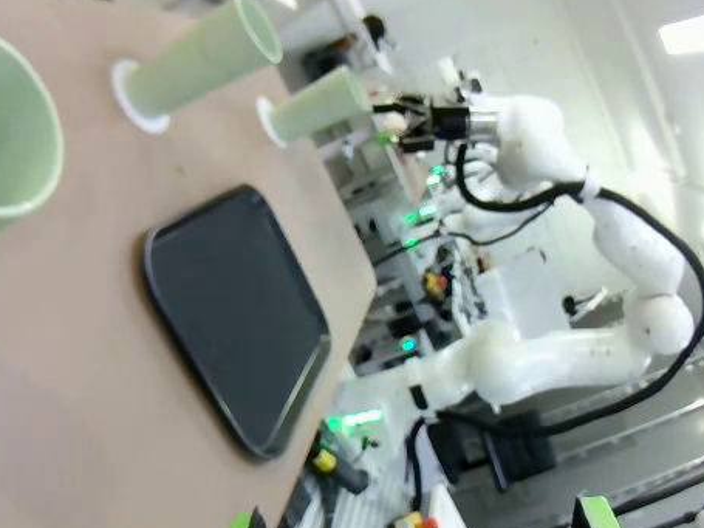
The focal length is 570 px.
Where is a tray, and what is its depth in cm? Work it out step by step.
Pixel: (235, 315)
Opposite edges: (189, 213), (298, 417)
Apparent span = sqrt((298 - 189)**2 + (417 - 213)**2) = 231 px
Physical span ~ 26.3 cm
Depth = focal length * physical span / apparent span = 570 * 26.3 / 231 = 64.9 cm
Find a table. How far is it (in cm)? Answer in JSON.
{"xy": [23, 375], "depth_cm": 32.3}
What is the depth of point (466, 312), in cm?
275.4
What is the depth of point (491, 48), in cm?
443.6
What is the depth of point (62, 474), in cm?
32.6
